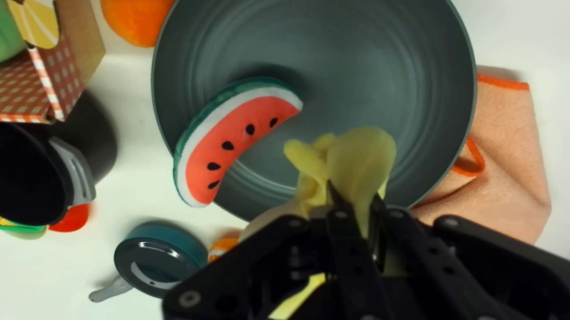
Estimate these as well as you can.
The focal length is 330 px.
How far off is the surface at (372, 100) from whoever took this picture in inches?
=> 11.1 inches
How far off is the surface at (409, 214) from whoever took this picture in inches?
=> 5.1 inches
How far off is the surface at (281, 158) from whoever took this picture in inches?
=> 12.7 inches
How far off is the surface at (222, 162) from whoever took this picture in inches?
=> 10.5 inches
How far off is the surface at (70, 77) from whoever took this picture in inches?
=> 8.8 inches
